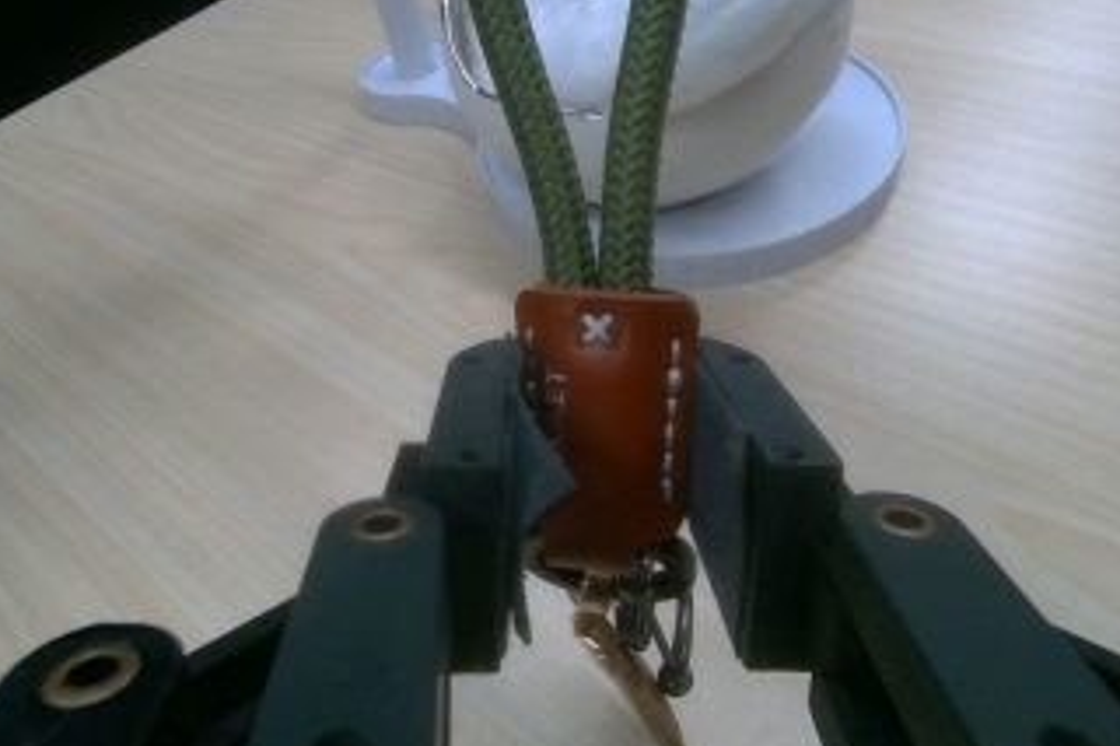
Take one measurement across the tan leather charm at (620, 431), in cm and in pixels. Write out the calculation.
True size ≈ 1.6 cm
Edge pixels: (543, 429), (687, 434)
Apparent size = √((687 − 543)² + (434 − 429)²) = 144 px
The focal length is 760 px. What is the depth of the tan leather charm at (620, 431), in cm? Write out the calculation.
Distance from the camera = focal length × true size / apparent size = 760 × 1.6 / 144 = 8.4 cm
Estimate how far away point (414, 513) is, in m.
0.065
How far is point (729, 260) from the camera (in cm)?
25.6
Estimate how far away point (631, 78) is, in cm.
8.0
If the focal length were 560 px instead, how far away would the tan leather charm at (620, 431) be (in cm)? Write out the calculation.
Distance from the camera = focal length × true size / apparent size = 560 × 1.6 / 144 = 6.2 cm
